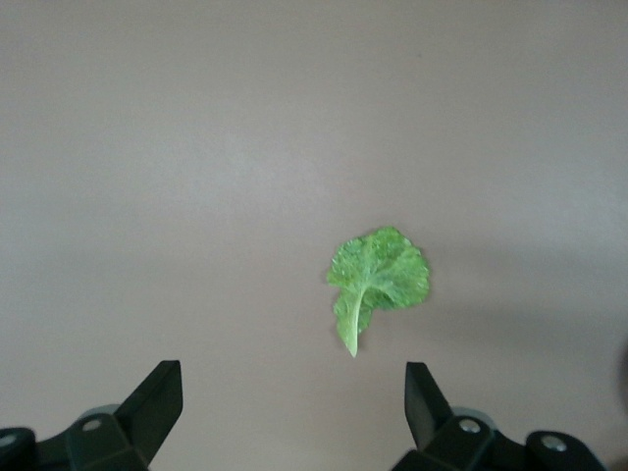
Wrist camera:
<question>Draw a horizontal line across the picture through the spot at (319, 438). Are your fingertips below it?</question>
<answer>no</answer>
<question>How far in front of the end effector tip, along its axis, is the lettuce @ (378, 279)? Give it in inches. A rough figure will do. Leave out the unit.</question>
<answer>13</answer>
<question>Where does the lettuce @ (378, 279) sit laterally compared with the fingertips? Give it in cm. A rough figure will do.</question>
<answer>right: 9</answer>
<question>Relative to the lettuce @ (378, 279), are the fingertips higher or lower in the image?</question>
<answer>lower</answer>
